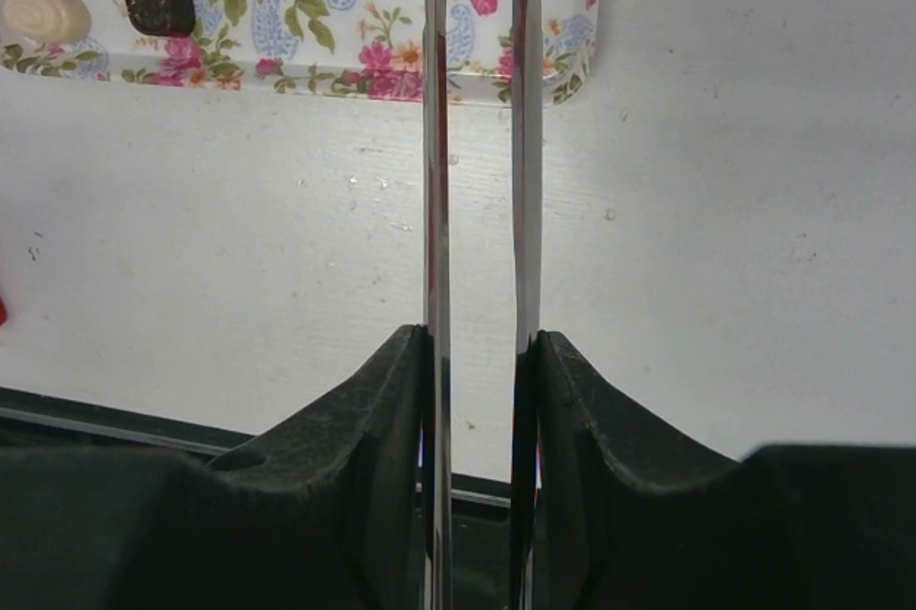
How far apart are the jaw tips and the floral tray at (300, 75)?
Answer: 193 mm
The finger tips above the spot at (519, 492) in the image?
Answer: yes
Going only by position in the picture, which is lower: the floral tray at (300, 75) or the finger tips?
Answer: the finger tips
